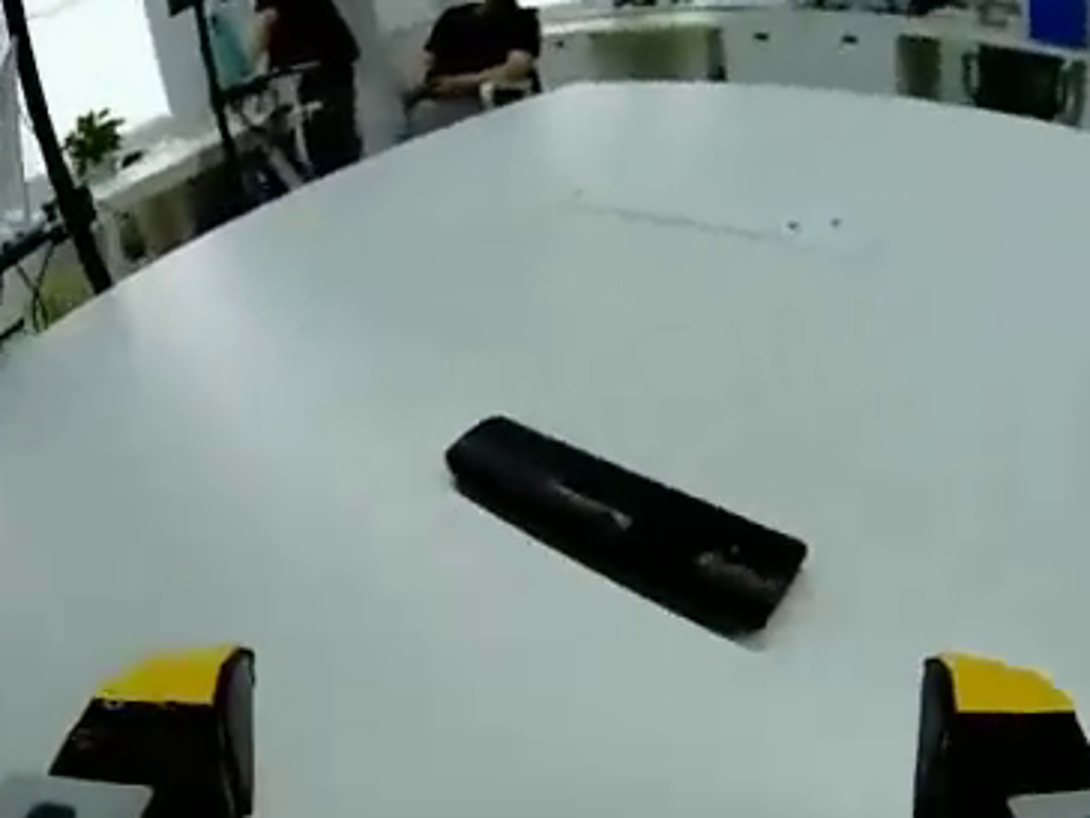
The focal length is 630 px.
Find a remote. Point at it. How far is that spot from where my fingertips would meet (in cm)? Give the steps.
Where the fingertips would meet: pixel (632, 612), depth ≈ 12.8 cm
Remote: pixel (624, 525), depth ≈ 21.8 cm
Ahead = object depth - fingertip depth = 21.8 - 12.8 = 9.0 cm
Right of the fingertips ≈ 0.5 cm
Down from the fingertips ≈ 0.5 cm
Straight-line distance = √(ahead² + right² + down²) = √(9.0² + 0.5² + 0.5²) = 9.0 cm
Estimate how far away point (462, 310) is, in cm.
40.2
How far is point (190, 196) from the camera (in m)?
1.924
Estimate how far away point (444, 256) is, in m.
0.490
